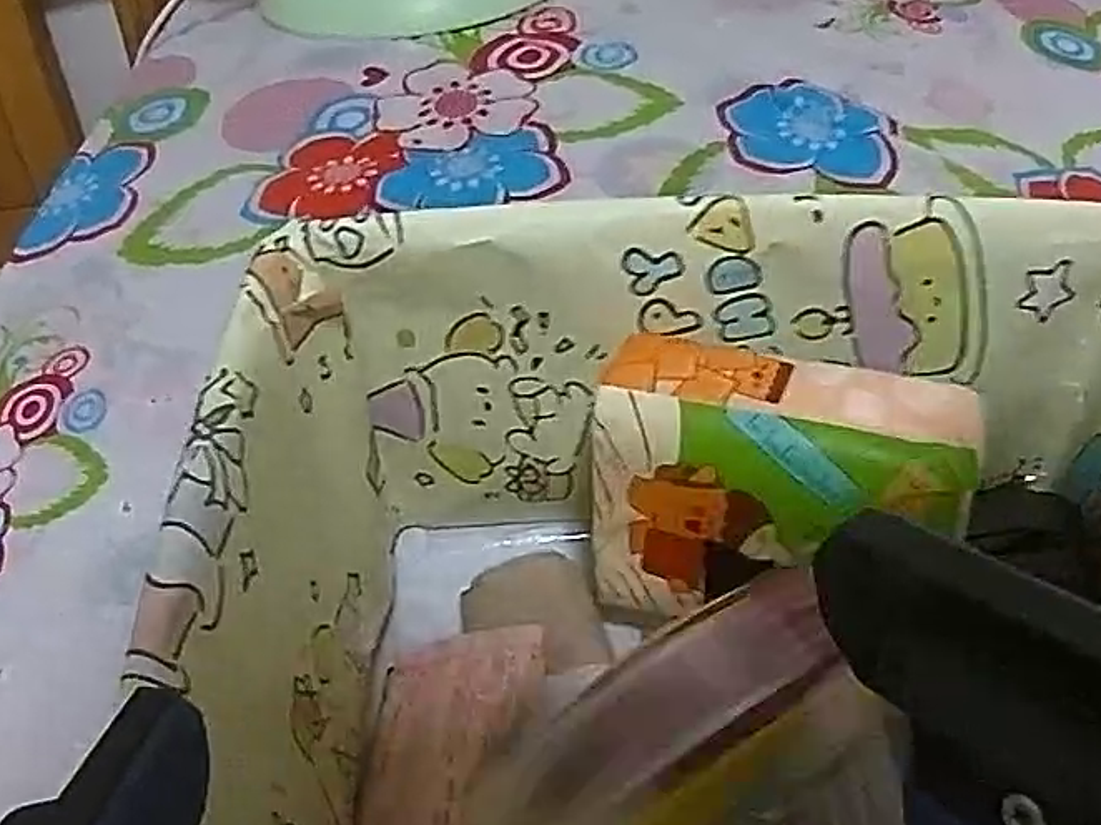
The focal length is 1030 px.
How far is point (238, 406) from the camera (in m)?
0.160
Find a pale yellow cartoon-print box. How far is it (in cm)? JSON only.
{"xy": [403, 371], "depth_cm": 20.9}
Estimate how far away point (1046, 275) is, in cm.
19.3
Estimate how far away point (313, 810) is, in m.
0.160
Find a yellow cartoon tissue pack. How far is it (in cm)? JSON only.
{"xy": [725, 461], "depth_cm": 17.9}
